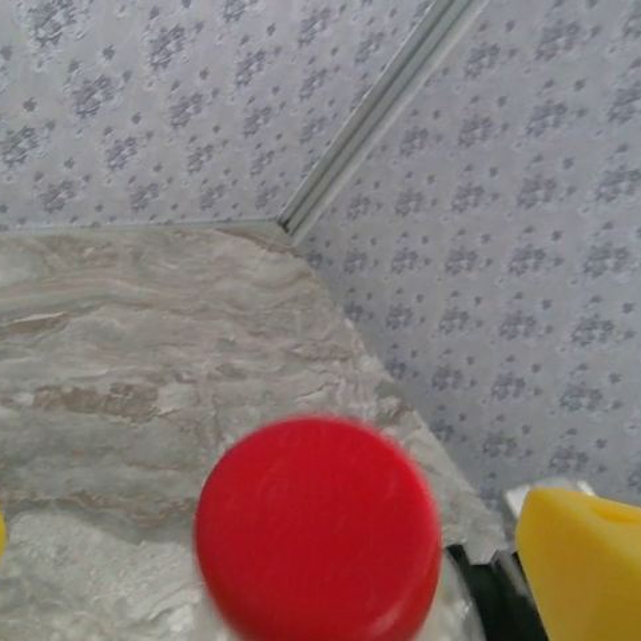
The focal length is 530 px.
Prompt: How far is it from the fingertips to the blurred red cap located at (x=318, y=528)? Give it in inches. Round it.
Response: It measures 1 in.

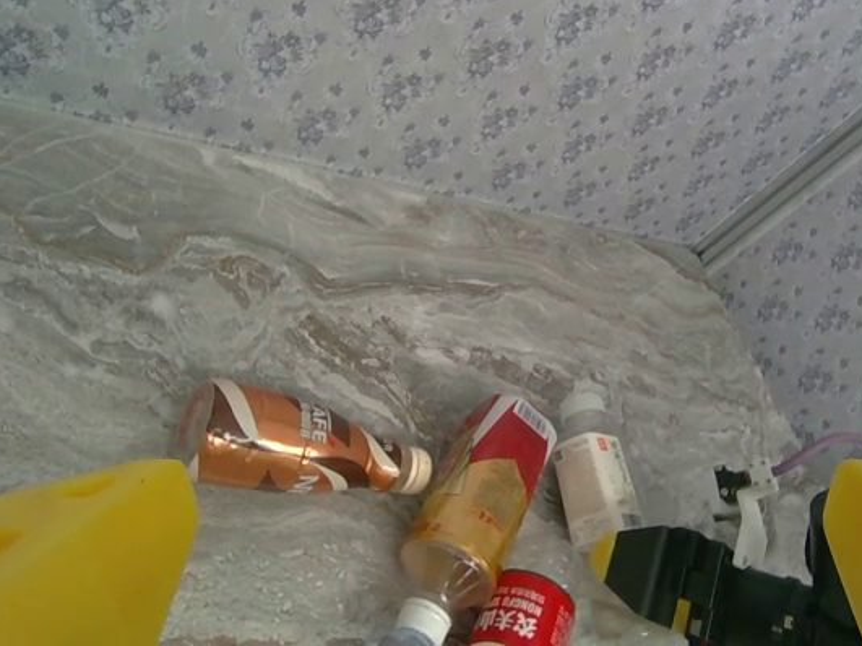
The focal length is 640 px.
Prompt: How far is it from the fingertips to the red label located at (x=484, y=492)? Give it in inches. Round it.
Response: It measures 14 in.

